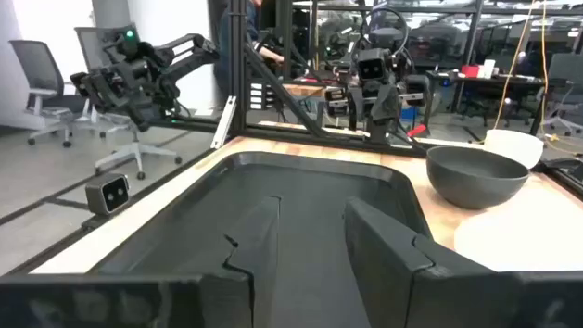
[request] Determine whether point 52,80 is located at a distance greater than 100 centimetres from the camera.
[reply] Yep.
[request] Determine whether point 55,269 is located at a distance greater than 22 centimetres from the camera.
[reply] Yep.
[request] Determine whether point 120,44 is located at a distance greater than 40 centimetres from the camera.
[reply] Yep.
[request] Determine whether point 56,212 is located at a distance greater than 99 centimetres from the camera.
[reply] Yep.
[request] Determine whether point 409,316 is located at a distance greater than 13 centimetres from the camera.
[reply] Nope.
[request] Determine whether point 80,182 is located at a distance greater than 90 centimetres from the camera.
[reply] Yep.
